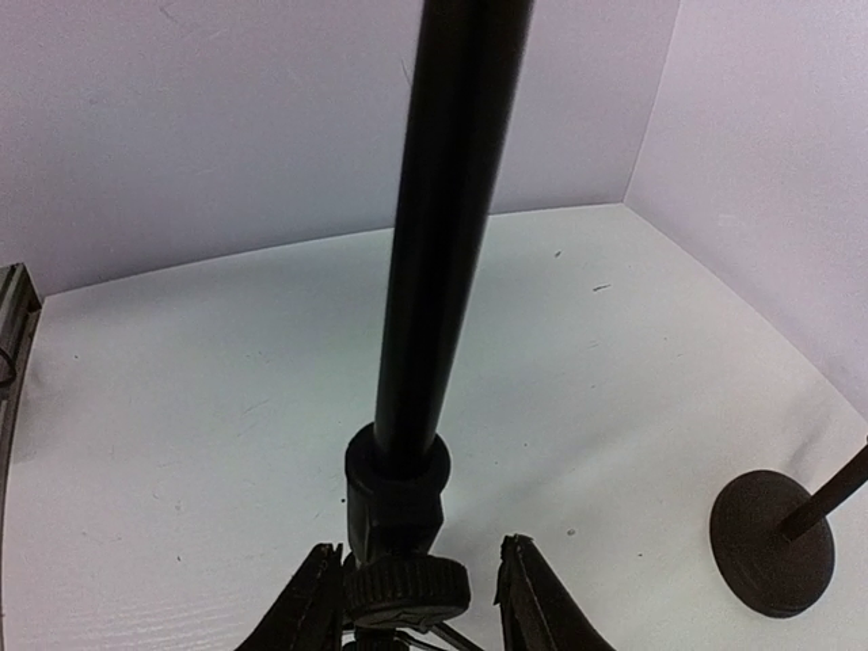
Distance, please: fingertips to the knob at <403, 587>. Report lengths in inches. Roughly is fine.
Answer: Roughly 1in.
